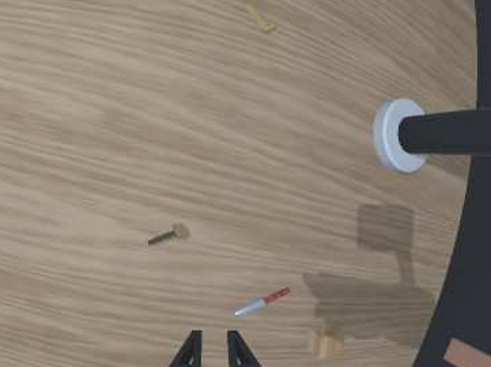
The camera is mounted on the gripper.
Lateral offset direction of the plug at [259, 303] relative to the TCP: left or right?
a) right
b) left
a
Please state the horizontal and vertical adjustment that aligns the gripper's axis with the hex key at [259, 21].
a) left: 4.5 cm, down: 20.2 cm
b) right: 4.5 cm, up: 20.2 cm
c) right: 4.5 cm, down: 20.2 cm
d) left: 4.5 cm, up: 20.2 cm
b
Find: distance between gripper tips and the spot at [170, 239].
a) 32.6 cm
b) 18.0 cm
c) 9.9 cm
d) 59.0 cm
b
In the approach direction, what's the distance between the fingertips and the hex key at [259, 21]?
a) 20.0 cm
b) 43.9 cm
a
The bolt at [167, 235] closer than 30 cm to the fingertips?
a) No
b) Yes
b
